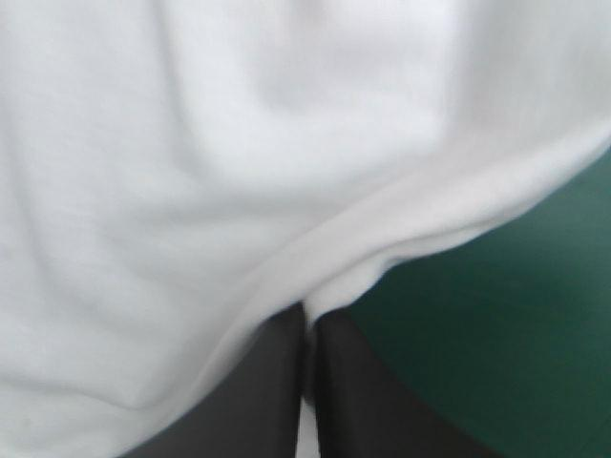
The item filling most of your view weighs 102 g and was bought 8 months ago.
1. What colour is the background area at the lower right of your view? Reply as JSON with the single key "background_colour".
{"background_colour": "dark green"}
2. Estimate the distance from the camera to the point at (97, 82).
Estimated at 13 centimetres.
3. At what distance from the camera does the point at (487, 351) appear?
13 centimetres or so.
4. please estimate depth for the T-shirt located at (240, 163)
12 centimetres or so.
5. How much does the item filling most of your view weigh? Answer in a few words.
102 g
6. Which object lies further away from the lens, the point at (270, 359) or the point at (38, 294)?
Looks like the point at (38, 294).
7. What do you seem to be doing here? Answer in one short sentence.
I seem to be handling a piece of white fabric, perhaps to pick it up or fold it.
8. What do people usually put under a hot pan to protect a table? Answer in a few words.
A trivet or heatproof mat
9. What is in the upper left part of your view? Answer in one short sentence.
It is a piece of soft white cloth with gentle folds.
